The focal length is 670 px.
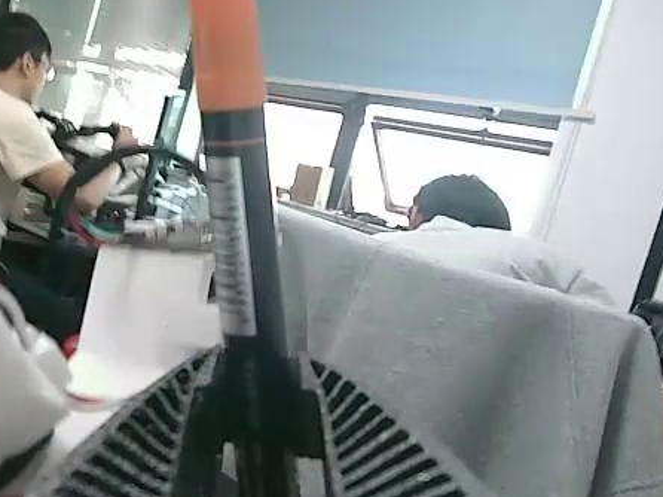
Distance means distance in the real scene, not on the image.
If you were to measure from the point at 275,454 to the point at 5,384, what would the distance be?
1.99 inches

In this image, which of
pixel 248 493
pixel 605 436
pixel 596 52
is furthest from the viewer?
pixel 596 52

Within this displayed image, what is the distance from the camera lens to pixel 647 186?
58.83 inches

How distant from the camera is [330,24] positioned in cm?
208.5

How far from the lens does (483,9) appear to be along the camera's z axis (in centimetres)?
178.6

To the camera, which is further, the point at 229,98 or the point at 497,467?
the point at 497,467

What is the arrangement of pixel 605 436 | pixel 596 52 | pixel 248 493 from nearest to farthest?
pixel 248 493 < pixel 605 436 < pixel 596 52

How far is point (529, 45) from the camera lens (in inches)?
67.14

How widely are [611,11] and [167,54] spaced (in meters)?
1.64

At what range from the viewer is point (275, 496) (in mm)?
132

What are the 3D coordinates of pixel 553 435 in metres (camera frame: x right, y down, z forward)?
(0.194, 0.163, 0.601)

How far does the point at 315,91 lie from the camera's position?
6.861ft

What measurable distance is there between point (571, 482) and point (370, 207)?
135.3 centimetres

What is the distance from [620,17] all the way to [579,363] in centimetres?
124.2

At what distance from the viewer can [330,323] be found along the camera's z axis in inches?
28.34

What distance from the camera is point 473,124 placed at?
1780mm

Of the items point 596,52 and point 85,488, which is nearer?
point 85,488

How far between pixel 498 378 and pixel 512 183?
1.16 m

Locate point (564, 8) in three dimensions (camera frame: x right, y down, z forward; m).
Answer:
(0.561, -0.580, 1.661)

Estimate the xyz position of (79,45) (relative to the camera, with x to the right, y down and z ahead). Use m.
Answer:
(-0.931, -0.750, 2.459)

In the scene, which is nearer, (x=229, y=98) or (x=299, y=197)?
(x=229, y=98)

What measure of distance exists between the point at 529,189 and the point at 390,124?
1.490ft

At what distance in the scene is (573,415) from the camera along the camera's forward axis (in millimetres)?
599
